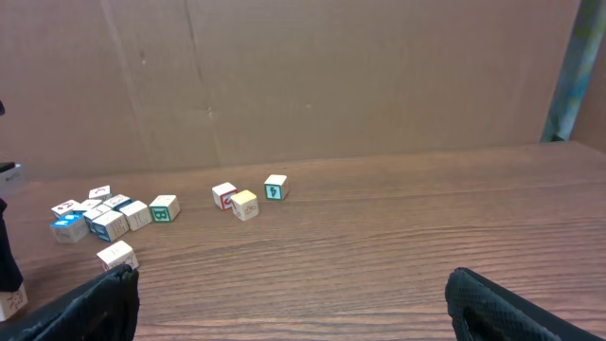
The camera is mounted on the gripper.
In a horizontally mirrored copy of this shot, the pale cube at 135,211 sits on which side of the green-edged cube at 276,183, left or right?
right
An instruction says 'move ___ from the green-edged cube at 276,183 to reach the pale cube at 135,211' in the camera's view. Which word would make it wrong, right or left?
right
